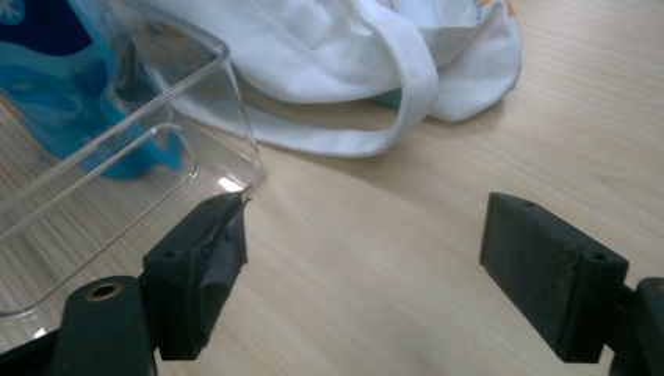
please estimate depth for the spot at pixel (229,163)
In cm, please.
20.8 centimeters
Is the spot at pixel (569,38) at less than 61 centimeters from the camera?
Yes
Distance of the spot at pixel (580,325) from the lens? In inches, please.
2.7 inches
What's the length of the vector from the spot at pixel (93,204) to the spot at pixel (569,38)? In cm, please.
35.0 centimeters
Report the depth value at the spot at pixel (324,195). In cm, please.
19.1 centimeters
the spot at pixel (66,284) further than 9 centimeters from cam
Yes
